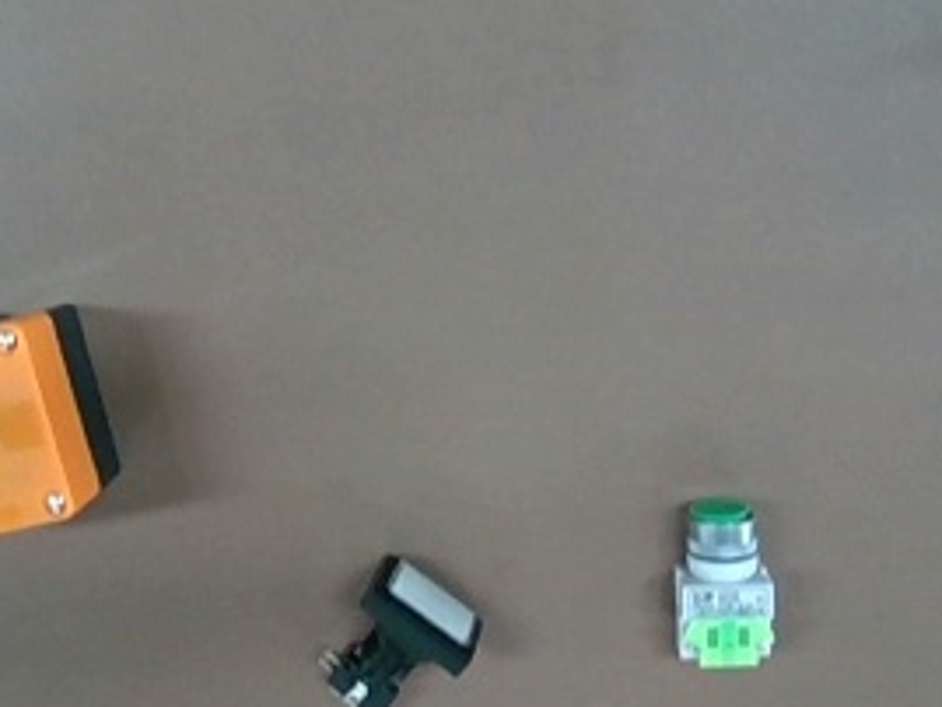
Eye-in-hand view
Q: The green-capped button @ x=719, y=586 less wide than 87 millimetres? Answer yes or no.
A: yes
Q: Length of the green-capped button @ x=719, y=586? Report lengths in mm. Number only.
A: 69
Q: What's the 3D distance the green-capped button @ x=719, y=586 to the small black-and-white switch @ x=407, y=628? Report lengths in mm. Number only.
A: 126
